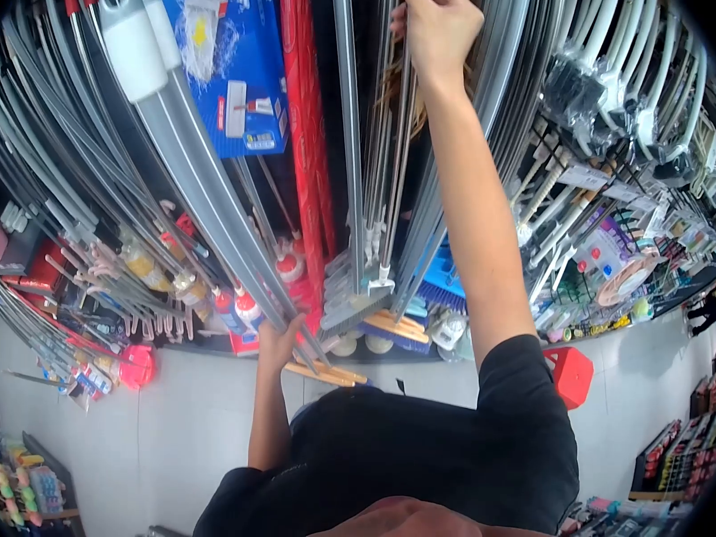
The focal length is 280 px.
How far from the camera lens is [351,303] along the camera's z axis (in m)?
0.88

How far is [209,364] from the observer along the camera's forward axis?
149.1 cm

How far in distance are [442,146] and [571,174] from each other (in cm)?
22.0

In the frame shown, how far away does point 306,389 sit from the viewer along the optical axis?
58.53 inches

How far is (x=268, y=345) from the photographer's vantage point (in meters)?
0.44

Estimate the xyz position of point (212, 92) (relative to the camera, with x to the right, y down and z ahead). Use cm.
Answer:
(-20.2, -25.2, 29.3)

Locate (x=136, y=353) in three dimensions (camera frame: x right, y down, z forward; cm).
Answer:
(-150.7, 58.5, 137.0)

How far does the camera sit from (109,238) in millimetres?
665

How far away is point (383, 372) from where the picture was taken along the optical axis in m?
1.54

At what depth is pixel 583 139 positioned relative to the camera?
0.32 m

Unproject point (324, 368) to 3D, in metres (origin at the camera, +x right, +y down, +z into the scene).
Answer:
(-0.133, 0.400, 1.053)

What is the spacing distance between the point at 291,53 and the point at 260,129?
132 mm

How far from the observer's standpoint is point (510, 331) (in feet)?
0.94

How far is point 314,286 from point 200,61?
0.69 metres

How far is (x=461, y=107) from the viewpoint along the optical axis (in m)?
0.20
